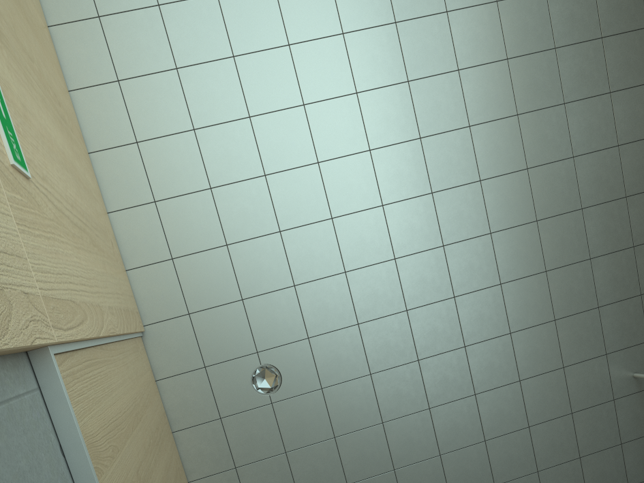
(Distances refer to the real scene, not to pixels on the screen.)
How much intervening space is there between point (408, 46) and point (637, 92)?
153cm

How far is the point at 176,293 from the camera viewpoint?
339cm

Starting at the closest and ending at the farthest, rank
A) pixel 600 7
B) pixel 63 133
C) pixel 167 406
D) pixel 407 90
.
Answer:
pixel 63 133 < pixel 167 406 < pixel 407 90 < pixel 600 7

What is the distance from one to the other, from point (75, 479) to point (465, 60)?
11.1ft

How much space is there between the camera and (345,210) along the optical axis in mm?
3650

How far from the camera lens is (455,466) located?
358cm

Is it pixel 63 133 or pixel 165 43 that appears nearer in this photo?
pixel 63 133

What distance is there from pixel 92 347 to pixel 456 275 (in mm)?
2466

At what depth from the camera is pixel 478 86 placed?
154 inches

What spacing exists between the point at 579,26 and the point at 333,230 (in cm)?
198

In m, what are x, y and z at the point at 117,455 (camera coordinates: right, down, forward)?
(-0.63, 0.64, 1.67)

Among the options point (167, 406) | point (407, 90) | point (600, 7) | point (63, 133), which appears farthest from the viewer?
point (600, 7)

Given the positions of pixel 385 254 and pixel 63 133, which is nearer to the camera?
pixel 63 133

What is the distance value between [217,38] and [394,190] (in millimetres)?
1287

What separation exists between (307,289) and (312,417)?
2.57ft

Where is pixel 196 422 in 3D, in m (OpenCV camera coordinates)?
(-0.75, 1.05, 3.31)

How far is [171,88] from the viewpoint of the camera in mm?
3543

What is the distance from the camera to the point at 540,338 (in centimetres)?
380

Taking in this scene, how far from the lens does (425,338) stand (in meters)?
3.65

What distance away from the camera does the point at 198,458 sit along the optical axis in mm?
3276

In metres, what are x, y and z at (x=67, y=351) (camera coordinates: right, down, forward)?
(-0.69, 0.29, 1.54)

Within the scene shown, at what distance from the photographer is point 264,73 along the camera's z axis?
366 cm

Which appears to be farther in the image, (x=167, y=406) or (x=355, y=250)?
(x=355, y=250)
